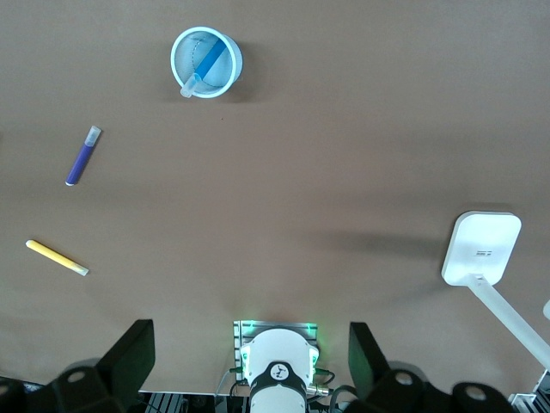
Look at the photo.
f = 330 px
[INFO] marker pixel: (207, 58)
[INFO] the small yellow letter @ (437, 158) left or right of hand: Not in this picture.
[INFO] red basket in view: No.
